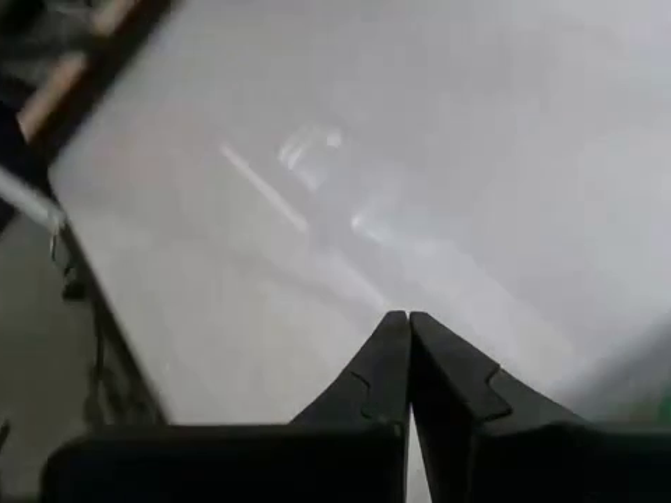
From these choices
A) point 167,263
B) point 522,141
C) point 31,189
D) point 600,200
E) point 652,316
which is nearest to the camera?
point 652,316

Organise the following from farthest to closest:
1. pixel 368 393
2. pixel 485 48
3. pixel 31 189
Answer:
1. pixel 31 189
2. pixel 485 48
3. pixel 368 393

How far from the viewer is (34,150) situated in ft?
2.223

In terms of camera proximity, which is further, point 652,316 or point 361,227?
point 361,227

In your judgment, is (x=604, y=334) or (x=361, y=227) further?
(x=361, y=227)

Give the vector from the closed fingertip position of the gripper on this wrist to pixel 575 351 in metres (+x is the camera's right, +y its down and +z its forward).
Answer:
(0.128, 0.042, 0.158)

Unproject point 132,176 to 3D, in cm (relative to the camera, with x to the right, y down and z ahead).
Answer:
(-24.4, -9.0, 56.3)

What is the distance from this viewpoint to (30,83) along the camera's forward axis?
78.9cm

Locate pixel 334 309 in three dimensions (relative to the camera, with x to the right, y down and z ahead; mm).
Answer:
(0, 46, 364)

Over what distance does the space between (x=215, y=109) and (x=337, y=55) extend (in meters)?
0.158

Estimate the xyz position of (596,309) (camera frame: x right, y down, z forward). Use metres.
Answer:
(0.160, 0.036, 0.267)

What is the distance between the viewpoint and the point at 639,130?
28.2 centimetres

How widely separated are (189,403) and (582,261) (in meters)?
0.344

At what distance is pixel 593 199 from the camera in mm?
285

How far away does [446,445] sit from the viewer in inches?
2.77

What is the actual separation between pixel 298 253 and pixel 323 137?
112 millimetres

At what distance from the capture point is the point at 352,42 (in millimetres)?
438

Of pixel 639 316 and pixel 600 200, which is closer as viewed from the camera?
pixel 639 316

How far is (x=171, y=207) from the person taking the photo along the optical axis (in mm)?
508

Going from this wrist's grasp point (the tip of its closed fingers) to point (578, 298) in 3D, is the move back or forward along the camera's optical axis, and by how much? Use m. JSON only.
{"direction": "forward", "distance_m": 0.166}

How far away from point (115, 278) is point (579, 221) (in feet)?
1.550

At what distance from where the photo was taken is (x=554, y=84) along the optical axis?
1.054 feet

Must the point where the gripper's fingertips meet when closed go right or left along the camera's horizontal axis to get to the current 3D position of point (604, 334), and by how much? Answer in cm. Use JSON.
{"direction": "right", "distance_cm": 14.4}

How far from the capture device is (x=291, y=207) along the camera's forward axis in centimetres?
41.8

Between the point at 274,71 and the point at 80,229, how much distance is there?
0.321 metres

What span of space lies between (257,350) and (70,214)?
0.378 m

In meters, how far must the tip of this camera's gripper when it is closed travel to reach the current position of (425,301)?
0.224
